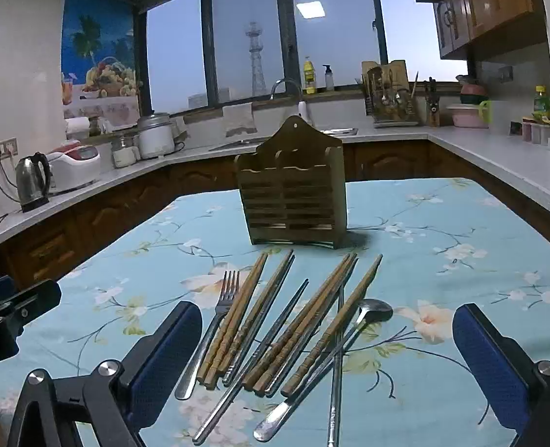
What distance separates the spot at [388, 136] from the camera, in cm? Tell me briefly.
The estimated depth of the spot at [388, 136] from the camera is 130.3 cm.
Tell me how far into the scene the spot at [295, 359] sits, measured from the camera. I need it in cm. Tell me briefly.
The z-distance from the camera to the spot at [295, 359] is 23.3 cm.
Measure the straight-line distance from the spot at [304, 381] to the spot at [295, 359]. I need it in cm. Tell me briefly.
The spot at [304, 381] and the spot at [295, 359] are 2.6 cm apart.
